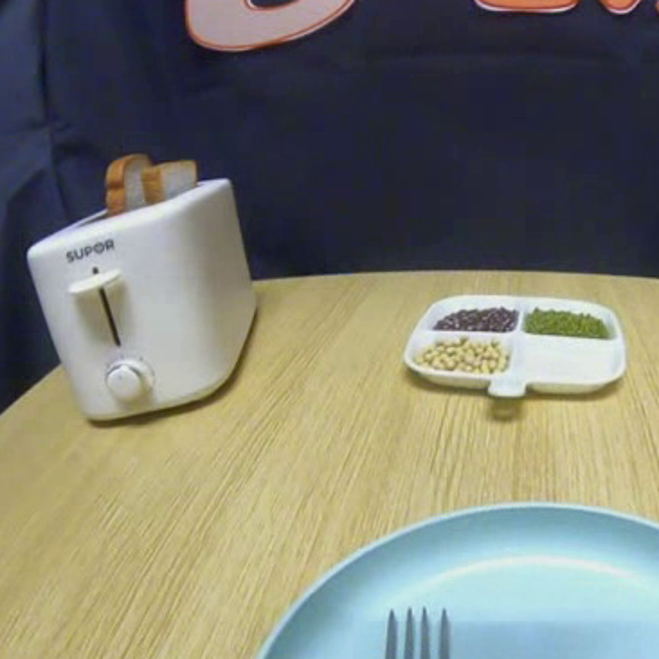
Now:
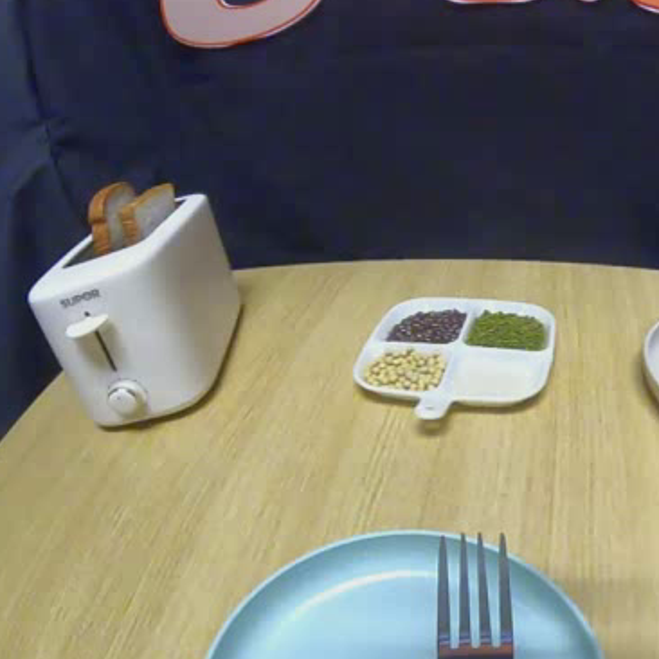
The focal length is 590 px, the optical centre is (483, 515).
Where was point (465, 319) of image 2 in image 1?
[516, 315]
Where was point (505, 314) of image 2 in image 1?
[557, 311]
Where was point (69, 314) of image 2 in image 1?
[74, 269]
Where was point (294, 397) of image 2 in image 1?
[329, 386]
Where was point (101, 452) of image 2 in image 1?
[89, 450]
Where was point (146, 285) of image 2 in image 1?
[168, 244]
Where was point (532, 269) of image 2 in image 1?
[567, 278]
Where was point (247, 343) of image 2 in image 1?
[264, 342]
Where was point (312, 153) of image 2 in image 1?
[327, 165]
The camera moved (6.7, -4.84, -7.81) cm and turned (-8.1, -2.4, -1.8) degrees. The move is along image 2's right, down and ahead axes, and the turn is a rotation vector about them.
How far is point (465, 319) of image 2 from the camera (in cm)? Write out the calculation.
Same point in image 1: (516, 315)
Lens distortion: too large to triangulate
Estimated depth ≈ 50.2 cm
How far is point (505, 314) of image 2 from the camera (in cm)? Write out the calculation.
Same point in image 1: (557, 311)
Lens distortion: too large to triangulate
Estimated depth ≈ 51.0 cm
